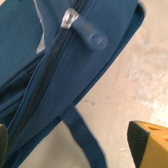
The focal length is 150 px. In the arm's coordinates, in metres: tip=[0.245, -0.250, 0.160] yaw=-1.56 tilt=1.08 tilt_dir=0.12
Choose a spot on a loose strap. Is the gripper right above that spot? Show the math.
Loose strap: at (84, 136)
Spot straight below the gripper: (85, 157)
Offset right in the image ~ 0.004 m
Offset up in the image ~ 0.014 m
Image right, in the arm's axes = (cos(yaw), sin(yaw)) = (cos(-1.56), sin(-1.56)) = (0.011, -1.000)
Image up, in the arm's axes = (-sin(yaw), cos(yaw)) = (1.000, 0.011)
Move = offset right * image right + offset up * image up = 0.004 * (0.011, -1.000) + 0.014 * (1.000, 0.011) = (0.014, -0.004) m
Goal = tip + move = (0.245, -0.250) + (0.014, -0.004) = (0.259, -0.254) m
Distance to move = sqrt(0.014**2 + (-0.004)**2) = 0.015 m
Lined up (within 0.02 m)? 0.015 < 0.02, so yes
